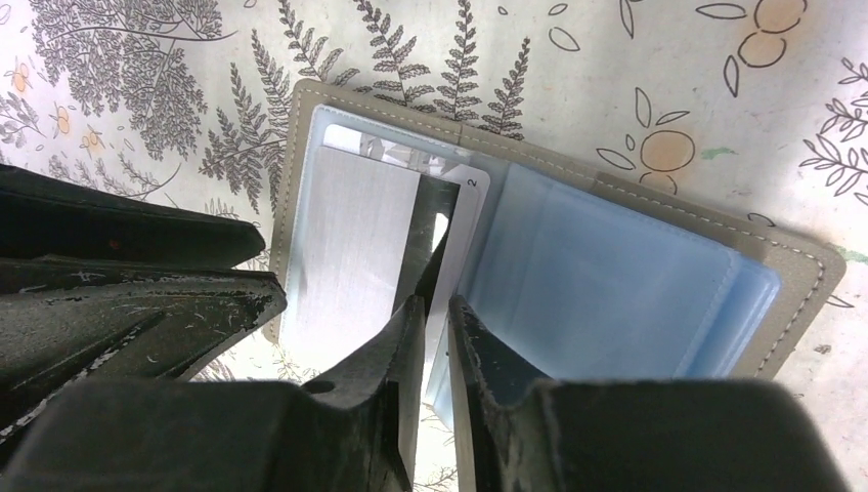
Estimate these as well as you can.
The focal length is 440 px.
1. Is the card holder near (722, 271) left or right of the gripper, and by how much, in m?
0.073 to the right
